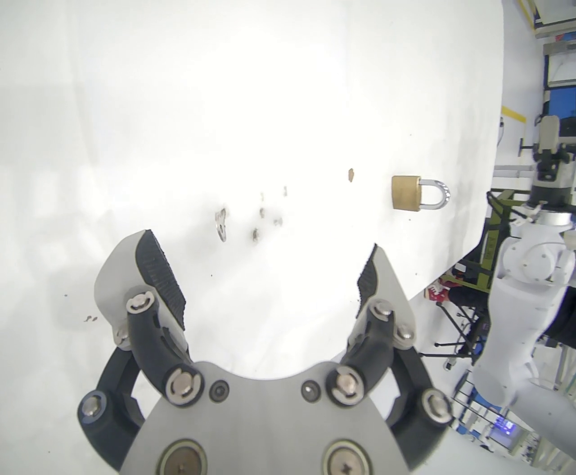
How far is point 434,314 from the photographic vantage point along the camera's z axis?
2442 millimetres

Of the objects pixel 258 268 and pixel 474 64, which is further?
pixel 474 64

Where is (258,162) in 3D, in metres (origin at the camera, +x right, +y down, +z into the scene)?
(-0.012, -0.061, 0.169)

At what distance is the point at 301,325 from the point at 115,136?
237 millimetres

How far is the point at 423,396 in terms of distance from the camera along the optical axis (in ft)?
0.216

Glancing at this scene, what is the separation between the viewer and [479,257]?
1.484m

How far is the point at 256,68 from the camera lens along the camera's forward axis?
152 millimetres

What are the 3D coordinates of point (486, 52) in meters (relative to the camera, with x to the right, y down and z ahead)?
(0.417, -0.366, 0.364)

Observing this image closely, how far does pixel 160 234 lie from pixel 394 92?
11.54 inches

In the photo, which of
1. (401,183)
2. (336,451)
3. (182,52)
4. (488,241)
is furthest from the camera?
(488,241)

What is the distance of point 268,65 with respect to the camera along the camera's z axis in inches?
6.14

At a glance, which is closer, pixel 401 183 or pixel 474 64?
pixel 401 183

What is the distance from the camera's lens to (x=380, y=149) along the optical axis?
0.250 meters

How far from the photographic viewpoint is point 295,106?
0.176 metres

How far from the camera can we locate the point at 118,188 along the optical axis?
12.5 centimetres

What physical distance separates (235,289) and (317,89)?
0.189 metres

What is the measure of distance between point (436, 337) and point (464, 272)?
1.456 metres

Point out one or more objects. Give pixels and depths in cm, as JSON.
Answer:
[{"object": "small silver key", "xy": [221, 223], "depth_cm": 16.3}, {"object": "brass padlock", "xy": [416, 193], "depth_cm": 25.8}]
